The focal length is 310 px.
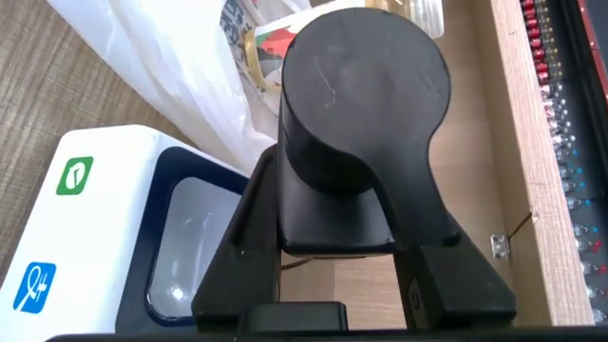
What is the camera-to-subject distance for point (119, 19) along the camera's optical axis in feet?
0.53

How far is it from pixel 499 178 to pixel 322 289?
0.759ft

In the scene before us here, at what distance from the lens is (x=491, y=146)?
0.36m

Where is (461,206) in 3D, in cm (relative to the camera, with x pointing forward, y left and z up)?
(35.8, -18.3, -4.2)

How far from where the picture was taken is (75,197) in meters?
0.14

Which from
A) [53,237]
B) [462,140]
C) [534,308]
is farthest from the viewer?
[462,140]

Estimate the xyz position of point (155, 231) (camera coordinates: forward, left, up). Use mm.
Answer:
(139, 66, -28)

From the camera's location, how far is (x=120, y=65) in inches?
7.11

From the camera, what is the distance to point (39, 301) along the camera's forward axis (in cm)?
12.3

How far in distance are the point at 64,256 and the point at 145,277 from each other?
0.109 ft

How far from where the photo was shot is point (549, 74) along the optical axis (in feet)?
2.56

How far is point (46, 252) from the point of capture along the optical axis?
13.1 centimetres

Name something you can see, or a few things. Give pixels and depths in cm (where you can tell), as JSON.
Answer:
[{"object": "white plastic shopping bag", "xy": [162, 66], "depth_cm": 17.4}, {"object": "white barcode scanner", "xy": [90, 237]}, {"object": "dark can", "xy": [361, 85]}]

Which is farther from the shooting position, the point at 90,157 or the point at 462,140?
the point at 462,140

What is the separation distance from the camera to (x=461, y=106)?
396 millimetres

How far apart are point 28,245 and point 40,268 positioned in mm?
14

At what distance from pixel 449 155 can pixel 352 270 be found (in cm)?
18.3

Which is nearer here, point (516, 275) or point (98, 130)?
point (98, 130)
